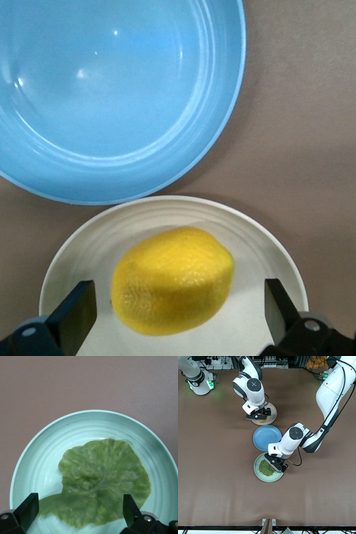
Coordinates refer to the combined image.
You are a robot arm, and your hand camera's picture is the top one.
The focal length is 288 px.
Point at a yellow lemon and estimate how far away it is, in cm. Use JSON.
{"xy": [171, 281], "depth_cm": 16.7}
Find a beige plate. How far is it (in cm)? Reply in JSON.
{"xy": [258, 237], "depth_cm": 20.3}
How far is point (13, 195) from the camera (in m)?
0.224
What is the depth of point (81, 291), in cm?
13.5
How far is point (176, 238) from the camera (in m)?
0.182
